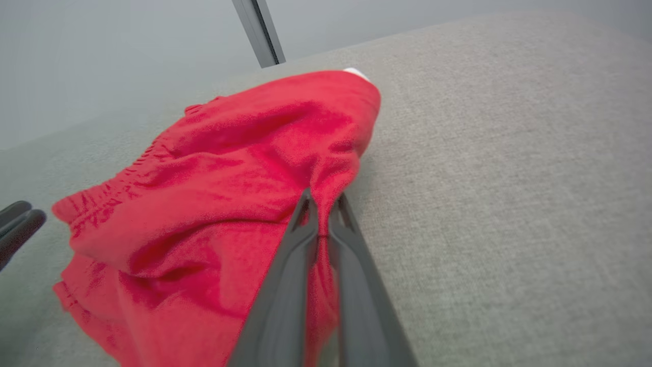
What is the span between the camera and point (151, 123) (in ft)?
0.887

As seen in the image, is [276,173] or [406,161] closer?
[276,173]

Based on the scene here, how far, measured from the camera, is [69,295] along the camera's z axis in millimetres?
126

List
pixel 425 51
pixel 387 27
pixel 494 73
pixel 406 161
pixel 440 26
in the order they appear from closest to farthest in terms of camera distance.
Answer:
pixel 406 161, pixel 494 73, pixel 425 51, pixel 440 26, pixel 387 27

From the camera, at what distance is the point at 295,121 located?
0.107m

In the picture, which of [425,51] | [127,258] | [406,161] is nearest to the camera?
[127,258]

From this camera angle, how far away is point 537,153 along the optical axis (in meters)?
0.136

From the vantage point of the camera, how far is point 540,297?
0.313ft

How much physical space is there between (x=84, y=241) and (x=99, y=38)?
671 mm

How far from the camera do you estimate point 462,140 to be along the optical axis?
152mm

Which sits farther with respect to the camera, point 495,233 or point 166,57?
point 166,57

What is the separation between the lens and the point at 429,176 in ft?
0.462

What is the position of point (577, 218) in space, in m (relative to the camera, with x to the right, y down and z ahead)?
(0.119, 0.018, 0.110)

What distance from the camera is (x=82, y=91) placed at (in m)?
0.617

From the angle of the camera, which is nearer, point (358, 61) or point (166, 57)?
point (358, 61)

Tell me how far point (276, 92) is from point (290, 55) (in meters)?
0.530

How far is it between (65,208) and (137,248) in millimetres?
54

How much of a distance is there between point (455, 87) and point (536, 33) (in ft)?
0.413

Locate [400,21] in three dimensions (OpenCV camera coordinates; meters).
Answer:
(0.166, -0.339, 0.523)

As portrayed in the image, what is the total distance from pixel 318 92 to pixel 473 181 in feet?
0.318

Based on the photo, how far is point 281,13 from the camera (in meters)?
0.515

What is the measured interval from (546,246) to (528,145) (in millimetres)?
65

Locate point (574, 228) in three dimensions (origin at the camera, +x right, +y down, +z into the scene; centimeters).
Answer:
(11.5, 2.3, 10.7)
